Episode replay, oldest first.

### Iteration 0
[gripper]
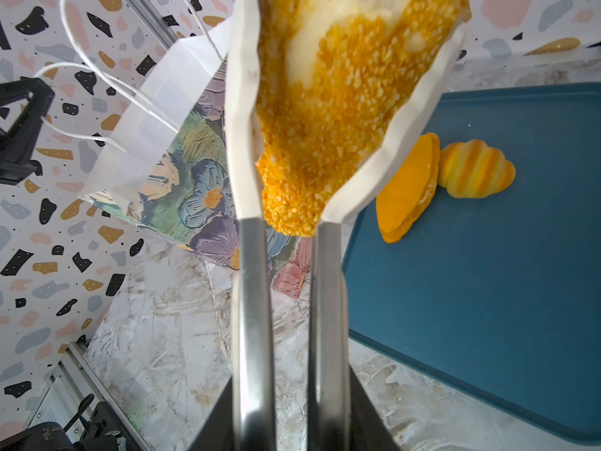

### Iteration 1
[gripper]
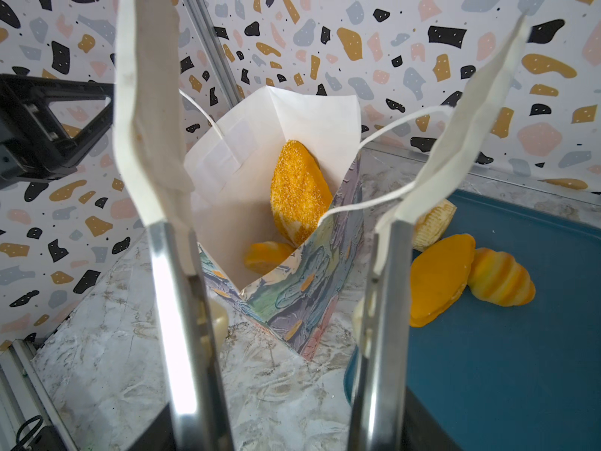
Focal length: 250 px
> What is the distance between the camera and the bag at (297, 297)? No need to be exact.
251mm
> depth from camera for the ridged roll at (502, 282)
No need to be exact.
336mm
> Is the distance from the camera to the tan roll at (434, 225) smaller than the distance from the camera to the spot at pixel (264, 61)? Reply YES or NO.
YES
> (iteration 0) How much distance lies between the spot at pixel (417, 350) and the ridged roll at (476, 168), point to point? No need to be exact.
212mm
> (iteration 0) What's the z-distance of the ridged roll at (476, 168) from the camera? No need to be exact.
305mm
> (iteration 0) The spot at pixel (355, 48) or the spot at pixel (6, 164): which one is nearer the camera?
the spot at pixel (355, 48)
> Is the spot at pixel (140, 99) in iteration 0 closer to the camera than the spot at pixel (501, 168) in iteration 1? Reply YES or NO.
YES
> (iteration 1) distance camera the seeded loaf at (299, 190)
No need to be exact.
321mm
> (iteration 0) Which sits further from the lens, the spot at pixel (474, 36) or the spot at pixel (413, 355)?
the spot at pixel (474, 36)
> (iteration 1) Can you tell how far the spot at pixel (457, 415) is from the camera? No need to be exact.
312mm
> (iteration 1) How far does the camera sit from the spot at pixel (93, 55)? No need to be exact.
464mm
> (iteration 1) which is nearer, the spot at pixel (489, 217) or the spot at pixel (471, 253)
the spot at pixel (471, 253)
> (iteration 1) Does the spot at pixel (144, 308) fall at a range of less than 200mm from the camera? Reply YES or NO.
NO
